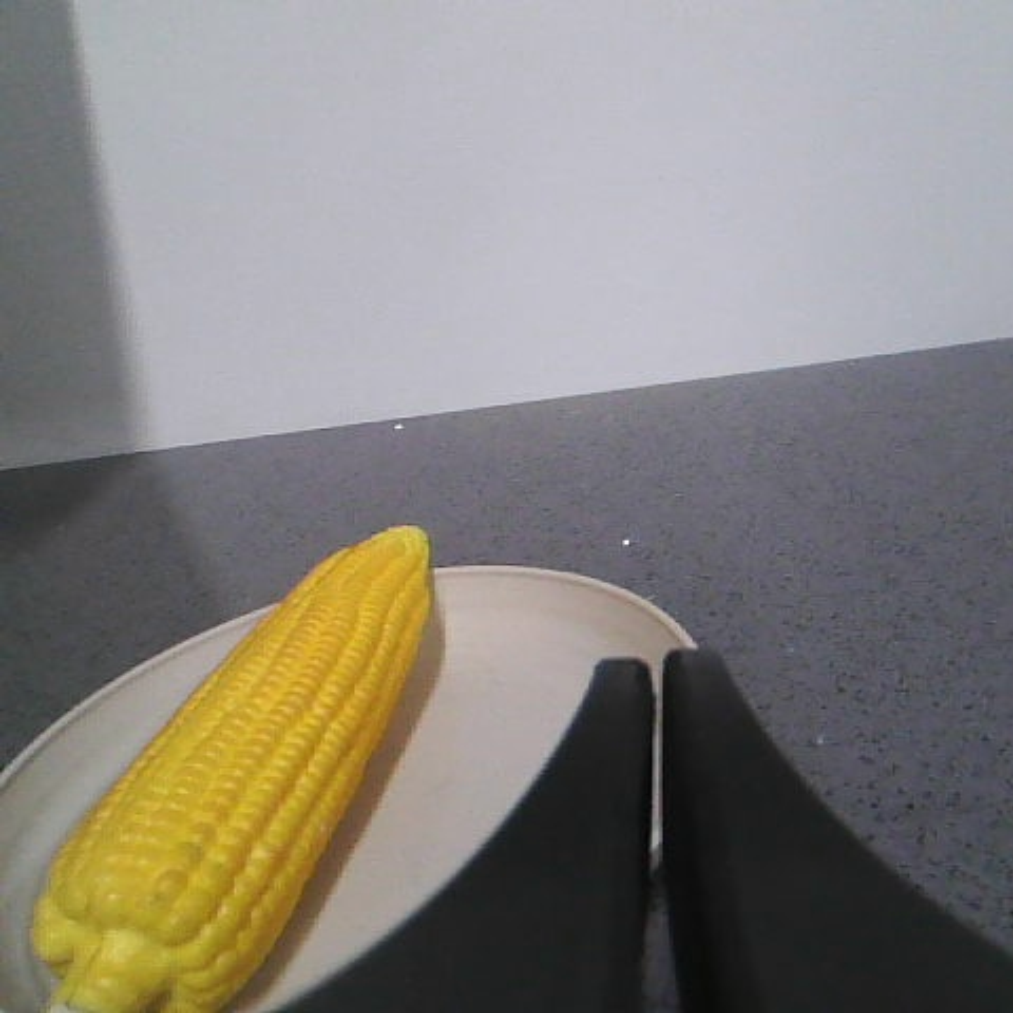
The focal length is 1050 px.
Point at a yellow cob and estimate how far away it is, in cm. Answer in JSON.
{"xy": [176, 885], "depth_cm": 21.6}
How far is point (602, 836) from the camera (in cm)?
7.7
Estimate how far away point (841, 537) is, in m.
0.40
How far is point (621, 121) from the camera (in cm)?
59.2
